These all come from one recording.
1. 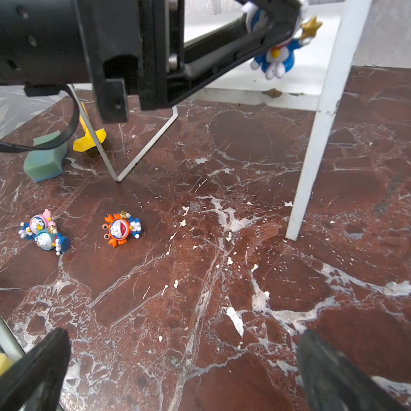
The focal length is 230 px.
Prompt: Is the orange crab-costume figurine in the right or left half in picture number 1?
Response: Left

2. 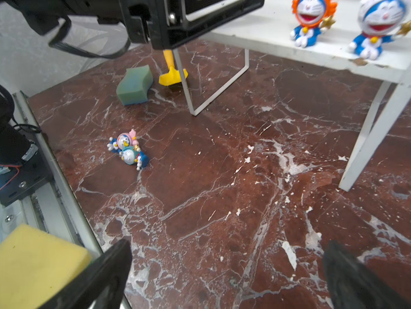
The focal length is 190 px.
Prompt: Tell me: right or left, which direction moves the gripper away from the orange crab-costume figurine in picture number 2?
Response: Left

